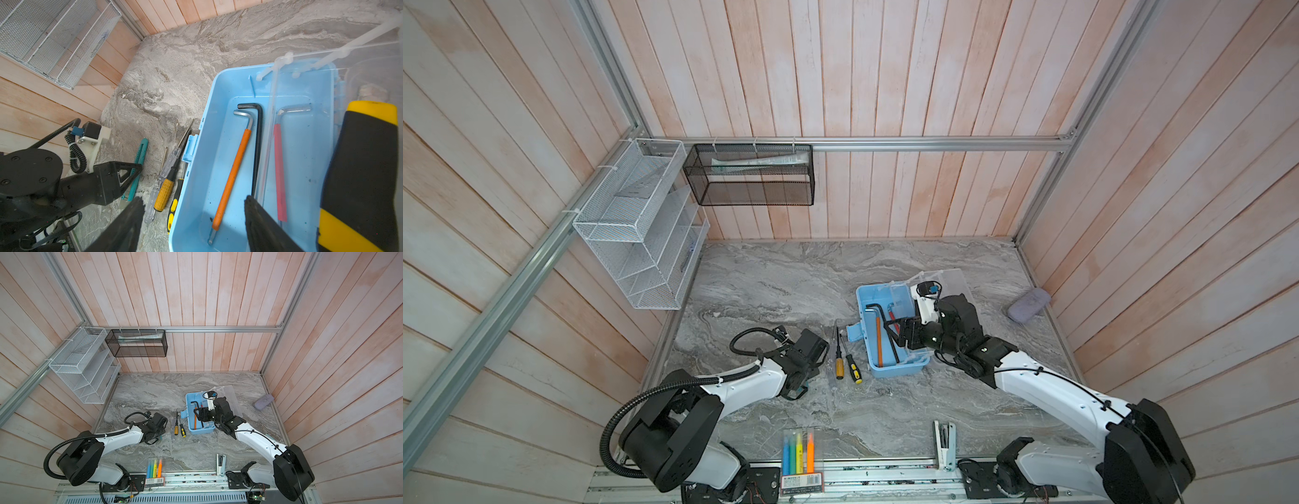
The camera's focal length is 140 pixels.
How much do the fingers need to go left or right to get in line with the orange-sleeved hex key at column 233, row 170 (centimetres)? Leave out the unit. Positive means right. 7.1
